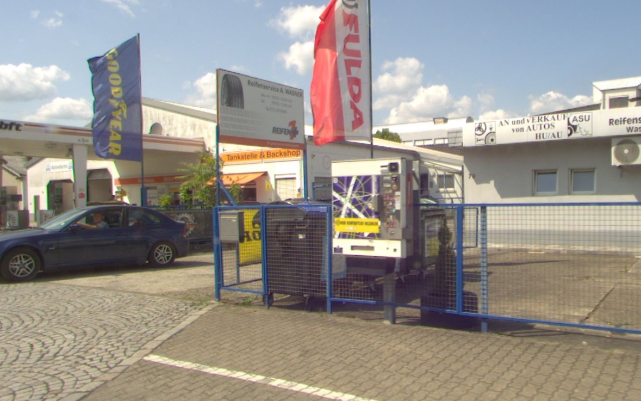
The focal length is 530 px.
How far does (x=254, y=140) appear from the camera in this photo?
27.4 feet

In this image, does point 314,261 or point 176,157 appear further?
point 176,157

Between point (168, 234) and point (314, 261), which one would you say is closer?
point (314, 261)

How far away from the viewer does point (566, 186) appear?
1345cm

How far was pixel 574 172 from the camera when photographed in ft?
44.3

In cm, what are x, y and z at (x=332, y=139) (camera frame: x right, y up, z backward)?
(26, 116, -1066)

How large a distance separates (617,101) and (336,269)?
7606cm

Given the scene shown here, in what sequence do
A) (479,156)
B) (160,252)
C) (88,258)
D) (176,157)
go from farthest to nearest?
(176,157) → (479,156) → (160,252) → (88,258)

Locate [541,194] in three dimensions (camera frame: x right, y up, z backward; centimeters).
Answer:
(602, 17, -1397)

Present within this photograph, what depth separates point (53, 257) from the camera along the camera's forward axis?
434 inches

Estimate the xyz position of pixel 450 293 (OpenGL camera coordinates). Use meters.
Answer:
(1.50, -1.03, -6.00)

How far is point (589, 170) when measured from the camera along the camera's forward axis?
523 inches

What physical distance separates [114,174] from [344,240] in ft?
119

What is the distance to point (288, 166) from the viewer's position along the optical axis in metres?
29.3

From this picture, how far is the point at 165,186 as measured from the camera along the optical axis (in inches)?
1407

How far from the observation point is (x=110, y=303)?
7.90 metres

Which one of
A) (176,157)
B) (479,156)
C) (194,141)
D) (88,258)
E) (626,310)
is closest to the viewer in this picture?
(626,310)

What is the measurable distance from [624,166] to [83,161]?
24437mm

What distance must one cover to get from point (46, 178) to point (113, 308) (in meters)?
41.9

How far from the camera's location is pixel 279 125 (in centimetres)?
880

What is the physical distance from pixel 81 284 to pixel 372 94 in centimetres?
650

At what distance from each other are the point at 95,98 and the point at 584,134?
13287mm

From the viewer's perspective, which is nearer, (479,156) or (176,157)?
(479,156)
